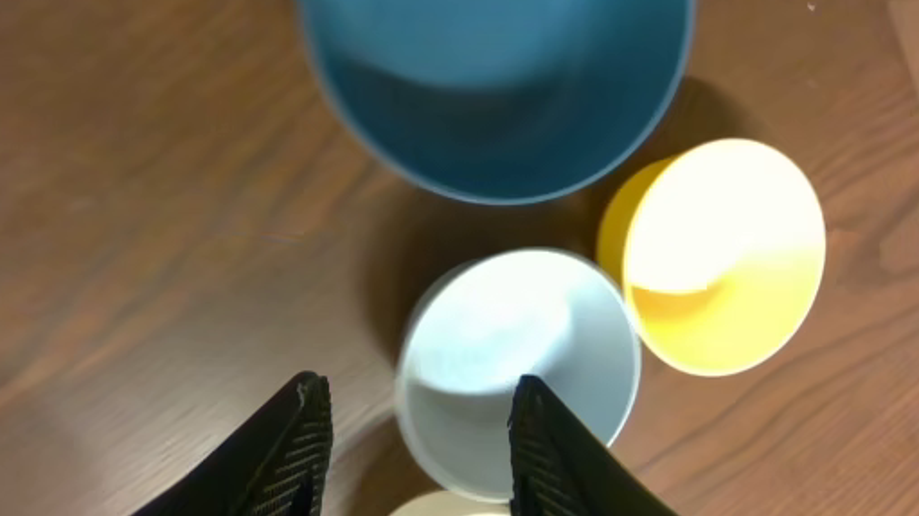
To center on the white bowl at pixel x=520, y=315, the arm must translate right.
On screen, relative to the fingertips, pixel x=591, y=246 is higher.
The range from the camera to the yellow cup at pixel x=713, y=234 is 13.1 in.
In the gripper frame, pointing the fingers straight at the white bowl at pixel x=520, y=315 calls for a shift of 2.2 in right and 4.3 in down.
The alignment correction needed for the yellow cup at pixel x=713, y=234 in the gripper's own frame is 6.7 in right and 3.2 in down.
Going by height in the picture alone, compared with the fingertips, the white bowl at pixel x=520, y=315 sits higher.
